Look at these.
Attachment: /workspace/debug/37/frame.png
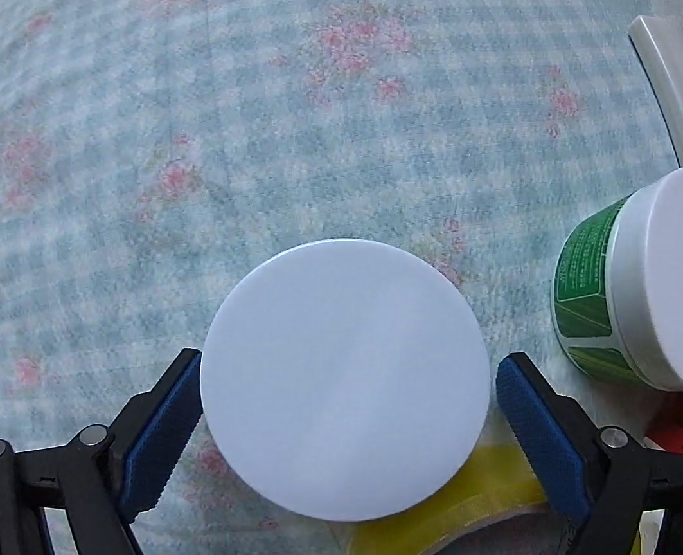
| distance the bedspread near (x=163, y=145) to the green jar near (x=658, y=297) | 17 cm |
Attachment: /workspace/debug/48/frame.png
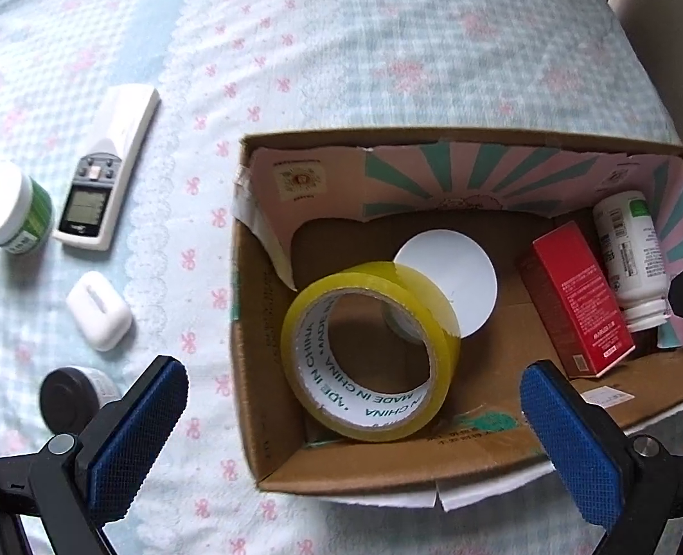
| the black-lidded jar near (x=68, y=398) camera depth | 21 cm |
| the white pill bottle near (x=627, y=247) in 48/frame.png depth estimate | 24 cm |
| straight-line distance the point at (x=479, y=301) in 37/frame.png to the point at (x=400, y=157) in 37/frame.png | 6 cm |
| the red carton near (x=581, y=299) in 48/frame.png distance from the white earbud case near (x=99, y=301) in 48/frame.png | 34 cm |
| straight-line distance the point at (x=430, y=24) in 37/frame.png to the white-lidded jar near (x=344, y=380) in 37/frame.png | 15 cm |
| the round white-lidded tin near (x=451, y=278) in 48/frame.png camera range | 23 cm |
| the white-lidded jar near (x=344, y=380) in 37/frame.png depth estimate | 8 cm |
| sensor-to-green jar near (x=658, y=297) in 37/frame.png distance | 8 cm |
